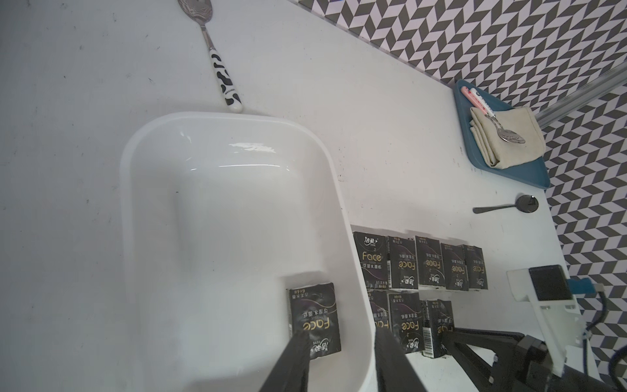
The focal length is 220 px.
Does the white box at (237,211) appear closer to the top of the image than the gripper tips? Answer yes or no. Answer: Yes.
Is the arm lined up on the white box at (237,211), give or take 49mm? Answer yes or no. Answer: No.
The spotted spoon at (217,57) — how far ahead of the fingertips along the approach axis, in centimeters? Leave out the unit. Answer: 26.2
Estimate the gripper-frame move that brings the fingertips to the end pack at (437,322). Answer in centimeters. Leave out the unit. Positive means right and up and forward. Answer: (14.5, -16.8, 12.5)
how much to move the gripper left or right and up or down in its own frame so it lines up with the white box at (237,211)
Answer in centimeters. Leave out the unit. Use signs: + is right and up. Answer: (-9.3, -2.7)
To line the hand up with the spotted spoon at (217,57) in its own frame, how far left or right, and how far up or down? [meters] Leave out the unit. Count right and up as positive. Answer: (-0.134, 0.117)
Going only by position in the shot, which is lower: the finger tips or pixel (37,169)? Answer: The finger tips.
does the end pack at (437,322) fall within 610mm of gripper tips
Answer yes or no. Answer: Yes.
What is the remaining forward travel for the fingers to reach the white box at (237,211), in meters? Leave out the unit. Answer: 0.146
